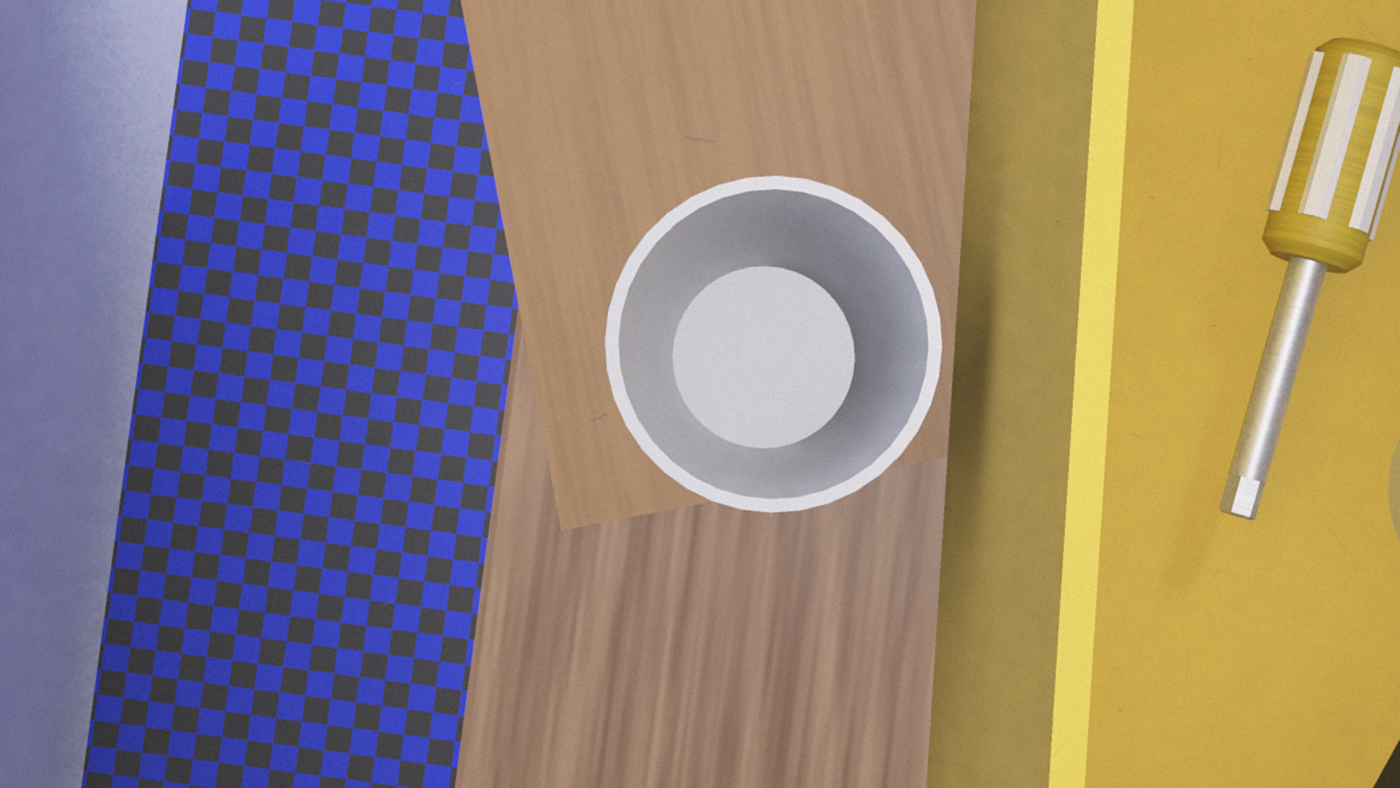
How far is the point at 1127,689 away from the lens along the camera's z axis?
2.183 ft

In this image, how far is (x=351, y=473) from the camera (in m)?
1.445

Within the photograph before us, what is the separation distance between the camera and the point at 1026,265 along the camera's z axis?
529mm

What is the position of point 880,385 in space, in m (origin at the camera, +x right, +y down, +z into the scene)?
(0.045, -0.002, 0.626)

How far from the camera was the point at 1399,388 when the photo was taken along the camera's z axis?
0.667 meters

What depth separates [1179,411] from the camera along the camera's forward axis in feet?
2.188

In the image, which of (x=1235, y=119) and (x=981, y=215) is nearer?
(x=981, y=215)

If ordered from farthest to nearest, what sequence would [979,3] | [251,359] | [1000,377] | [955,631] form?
1. [251,359]
2. [979,3]
3. [955,631]
4. [1000,377]

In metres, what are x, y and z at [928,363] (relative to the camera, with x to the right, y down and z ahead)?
(0.052, -0.007, 0.579)

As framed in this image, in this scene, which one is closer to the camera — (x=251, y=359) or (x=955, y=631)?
(x=955, y=631)

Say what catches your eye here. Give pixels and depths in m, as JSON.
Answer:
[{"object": "screwdriver", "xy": [1317, 225], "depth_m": 0.641}]

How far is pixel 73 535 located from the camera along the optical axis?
1.346 meters

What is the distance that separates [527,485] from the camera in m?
0.670

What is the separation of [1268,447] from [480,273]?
848 millimetres

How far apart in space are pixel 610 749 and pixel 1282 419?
0.195m

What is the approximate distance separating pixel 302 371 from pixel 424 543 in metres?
0.121

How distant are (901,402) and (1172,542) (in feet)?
0.366

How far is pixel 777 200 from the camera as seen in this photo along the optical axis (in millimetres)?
591
